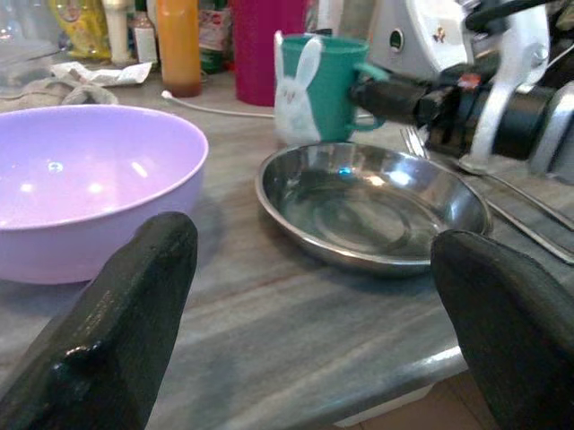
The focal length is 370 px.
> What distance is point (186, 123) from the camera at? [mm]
about 232 mm
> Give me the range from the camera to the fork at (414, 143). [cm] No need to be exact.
about 38 cm
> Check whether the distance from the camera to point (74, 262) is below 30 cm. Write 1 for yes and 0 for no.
1
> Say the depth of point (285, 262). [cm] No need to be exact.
about 22 cm
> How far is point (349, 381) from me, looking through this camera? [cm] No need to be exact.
about 16 cm
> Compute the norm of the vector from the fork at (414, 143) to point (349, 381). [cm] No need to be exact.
about 28 cm
